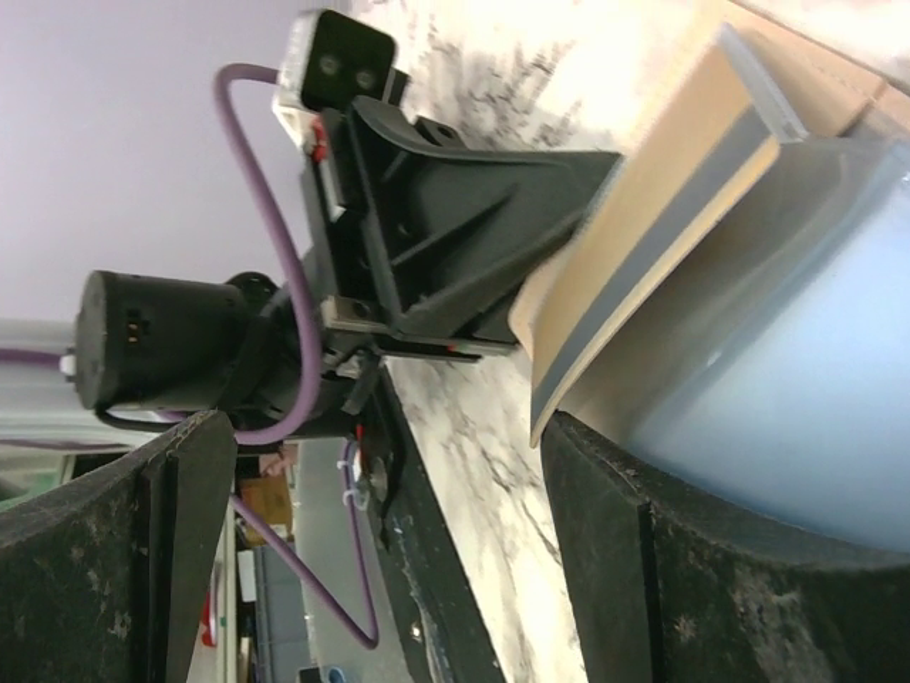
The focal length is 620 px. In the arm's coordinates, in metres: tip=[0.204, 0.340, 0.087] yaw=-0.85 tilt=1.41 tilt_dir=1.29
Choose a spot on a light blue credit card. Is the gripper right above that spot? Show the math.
Light blue credit card: pixel (853, 386)
Spot straight below the gripper: (646, 419)
Gap right in the picture: about 0.060 m
Gap up in the picture: about 0.007 m
Picture right, in the arm's axes = (cos(yaw), sin(yaw)) = (cos(-0.85), sin(-0.85)) = (0.660, -0.751)
Picture up, in the arm's axes = (-sin(yaw), cos(yaw)) = (0.751, 0.660)
Move = gap right * picture right + gap up * picture up = 0.060 * (0.660, -0.751) + 0.007 * (0.751, 0.660) = (0.045, -0.040) m
New position = tip + move = (0.204, 0.340) + (0.045, -0.040) = (0.249, 0.300) m
Distance to move = sqrt(0.045^2 + (-0.040)^2) = 0.060 m
Lined up (within 0.02 m)? 0.060 >= 0.02, so no
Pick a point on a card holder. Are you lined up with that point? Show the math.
Card holder: pixel (653, 187)
Spot straight below the gripper: (646, 419)
Gap right in the picture: about 0.038 m
Gap up in the picture: about 0.051 m
Picture right, in the arm's axes = (cos(yaw), sin(yaw)) = (cos(-0.85), sin(-0.85)) = (0.660, -0.751)
Picture up, in the arm's axes = (-sin(yaw), cos(yaw)) = (0.751, 0.660)
Move = gap right * picture right + gap up * picture up = 0.038 * (0.660, -0.751) + 0.051 * (0.751, 0.660) = (0.063, 0.005) m
New position = tip + move = (0.204, 0.340) + (0.063, 0.005) = (0.267, 0.345) m
Distance to move = sqrt(0.063^2 + 0.005^2) = 0.063 m
Lined up (within 0.02 m)? 0.063 >= 0.02, so no
